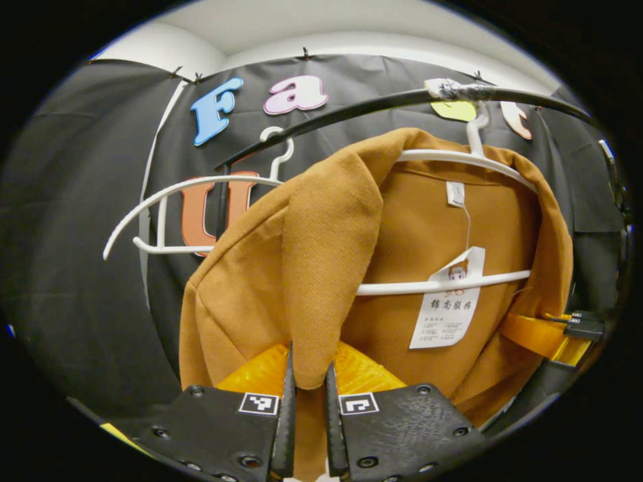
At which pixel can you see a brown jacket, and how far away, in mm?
(420, 227), 126 mm

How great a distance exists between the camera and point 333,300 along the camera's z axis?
0.314 feet

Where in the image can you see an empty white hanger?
(162, 222)

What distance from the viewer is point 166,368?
53.1cm

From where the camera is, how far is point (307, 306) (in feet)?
0.309

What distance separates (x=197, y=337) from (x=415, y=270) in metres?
0.152

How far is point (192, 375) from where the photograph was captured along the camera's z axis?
10.3 centimetres

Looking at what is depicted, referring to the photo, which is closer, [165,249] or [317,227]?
[317,227]

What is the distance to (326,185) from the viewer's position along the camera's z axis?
96 mm

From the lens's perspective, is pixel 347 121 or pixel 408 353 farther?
pixel 347 121

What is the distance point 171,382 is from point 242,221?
0.968 meters

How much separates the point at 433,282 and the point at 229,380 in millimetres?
136

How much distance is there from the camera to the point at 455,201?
0.406ft

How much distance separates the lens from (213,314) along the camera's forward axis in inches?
4.19

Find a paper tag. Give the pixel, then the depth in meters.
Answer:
[447,308], 0.129 meters

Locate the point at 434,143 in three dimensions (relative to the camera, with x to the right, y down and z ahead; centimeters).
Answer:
(7.7, -7.5, 11.7)

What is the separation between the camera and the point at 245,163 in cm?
57.6

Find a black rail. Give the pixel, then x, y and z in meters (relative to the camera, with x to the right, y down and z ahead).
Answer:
(353, 110), at (0.032, -0.138, 0.164)

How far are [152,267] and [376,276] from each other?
0.819m

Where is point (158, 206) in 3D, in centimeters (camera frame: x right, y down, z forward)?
(-56.8, -14.4, 58.4)

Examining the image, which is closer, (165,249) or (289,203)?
(289,203)
